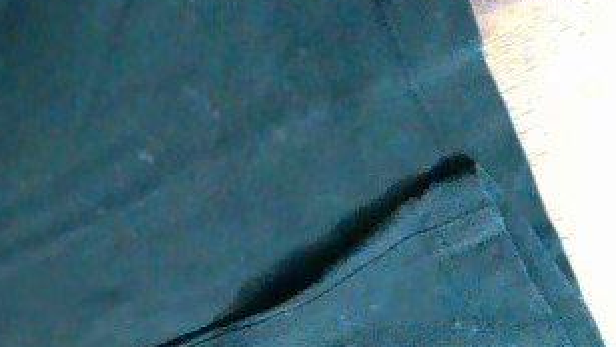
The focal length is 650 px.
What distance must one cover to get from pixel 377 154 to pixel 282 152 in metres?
0.033

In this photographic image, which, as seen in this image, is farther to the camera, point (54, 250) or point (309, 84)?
point (54, 250)

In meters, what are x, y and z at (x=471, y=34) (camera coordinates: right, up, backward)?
(0.049, 0.042, -0.218)

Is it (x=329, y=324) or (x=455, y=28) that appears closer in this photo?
(x=455, y=28)

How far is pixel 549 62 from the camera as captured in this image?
8.82 inches

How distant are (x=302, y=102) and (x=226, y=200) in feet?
0.155

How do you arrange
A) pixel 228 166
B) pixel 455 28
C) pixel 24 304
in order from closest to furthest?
pixel 455 28 < pixel 228 166 < pixel 24 304

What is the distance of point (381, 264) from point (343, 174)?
3.6cm

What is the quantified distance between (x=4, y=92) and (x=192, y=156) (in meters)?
0.078

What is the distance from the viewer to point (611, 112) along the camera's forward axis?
0.751 feet

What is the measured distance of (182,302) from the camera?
26.4 centimetres

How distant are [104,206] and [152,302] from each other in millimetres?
47

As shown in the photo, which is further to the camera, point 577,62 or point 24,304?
point 24,304

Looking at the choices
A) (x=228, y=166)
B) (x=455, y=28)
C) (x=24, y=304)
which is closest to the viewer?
(x=455, y=28)

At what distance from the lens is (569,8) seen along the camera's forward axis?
21.8cm

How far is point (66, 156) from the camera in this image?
244 millimetres

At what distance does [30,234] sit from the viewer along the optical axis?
0.258 metres

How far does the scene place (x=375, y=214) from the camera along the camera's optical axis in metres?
0.243

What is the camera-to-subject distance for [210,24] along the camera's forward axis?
223 millimetres

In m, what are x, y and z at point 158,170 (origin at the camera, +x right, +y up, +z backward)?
(-0.057, 0.001, -0.243)

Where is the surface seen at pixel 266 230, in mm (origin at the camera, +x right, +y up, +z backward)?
(-16, -22, -249)

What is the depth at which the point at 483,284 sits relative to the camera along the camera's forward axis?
9.61 inches

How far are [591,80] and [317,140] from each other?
8.5 centimetres
